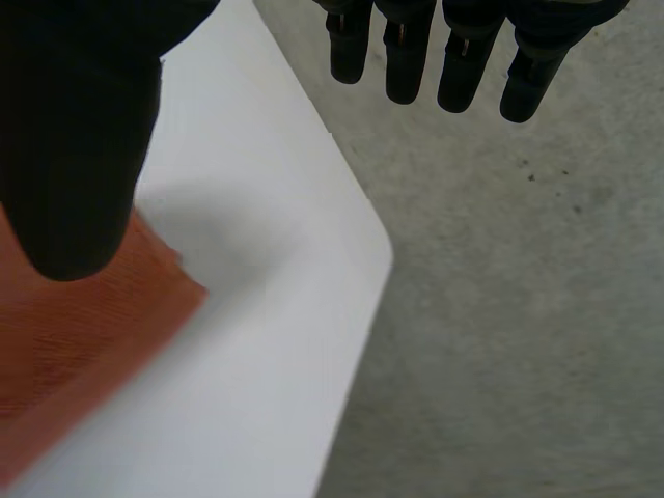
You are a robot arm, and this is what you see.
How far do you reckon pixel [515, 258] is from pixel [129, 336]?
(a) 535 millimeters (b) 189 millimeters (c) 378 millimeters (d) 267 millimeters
a
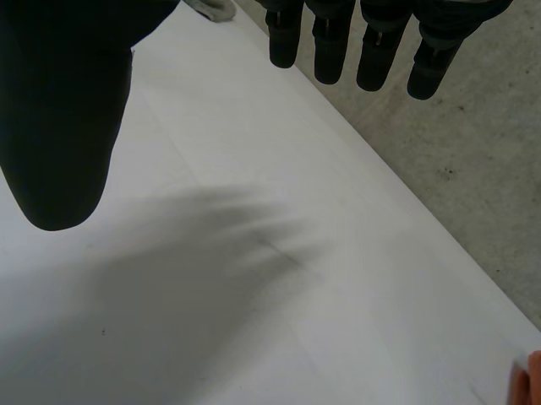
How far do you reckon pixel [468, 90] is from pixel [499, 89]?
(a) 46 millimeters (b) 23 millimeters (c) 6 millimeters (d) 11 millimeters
a
